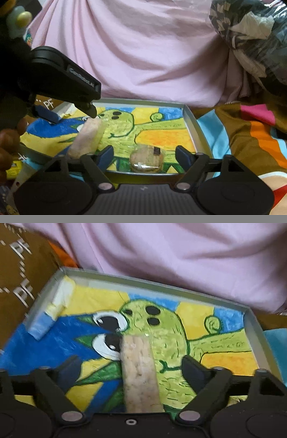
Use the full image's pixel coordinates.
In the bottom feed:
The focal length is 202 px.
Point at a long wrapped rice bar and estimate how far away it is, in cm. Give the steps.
Location: (140, 372)
Endpoints: (122, 377), (156, 371)
Size in the image = sqrt((156 - 122)**2 + (377 - 371)**2) = 35 px
Real size ~ 3.7 cm
Distance from the camera = focal length * real size / size in the image = 202 * 3.7 / 35 = 21.4 cm
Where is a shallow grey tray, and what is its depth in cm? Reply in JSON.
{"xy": [257, 329], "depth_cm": 30.2}
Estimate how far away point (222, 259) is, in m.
0.366
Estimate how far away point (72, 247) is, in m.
0.337
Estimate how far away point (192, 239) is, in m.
0.347
